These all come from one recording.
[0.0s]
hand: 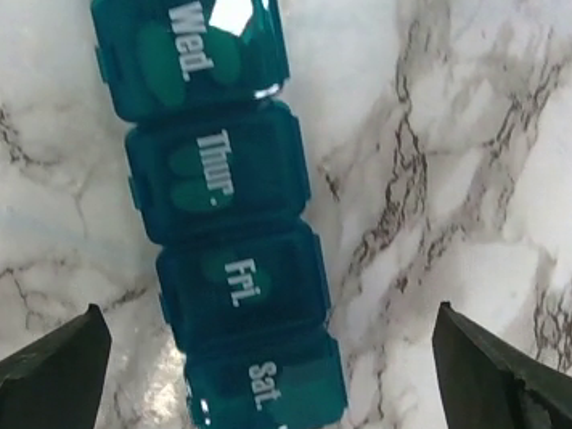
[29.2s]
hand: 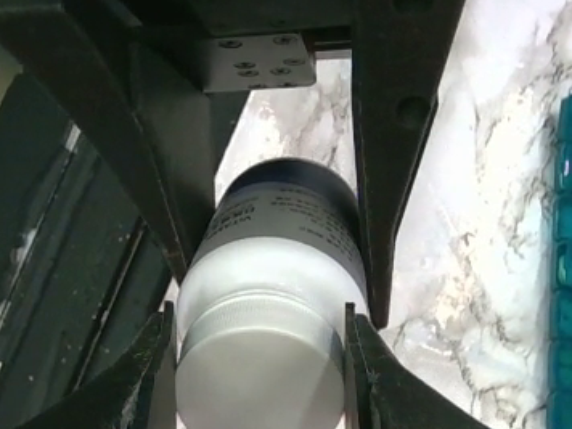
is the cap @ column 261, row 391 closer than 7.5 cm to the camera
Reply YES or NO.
NO

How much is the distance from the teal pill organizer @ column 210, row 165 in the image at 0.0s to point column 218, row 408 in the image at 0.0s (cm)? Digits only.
6.2

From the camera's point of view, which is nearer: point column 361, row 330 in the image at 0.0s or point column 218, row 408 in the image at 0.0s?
point column 218, row 408 in the image at 0.0s

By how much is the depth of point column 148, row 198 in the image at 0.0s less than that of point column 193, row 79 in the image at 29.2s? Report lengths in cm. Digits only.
5.4

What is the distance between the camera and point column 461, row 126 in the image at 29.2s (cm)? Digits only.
40.5

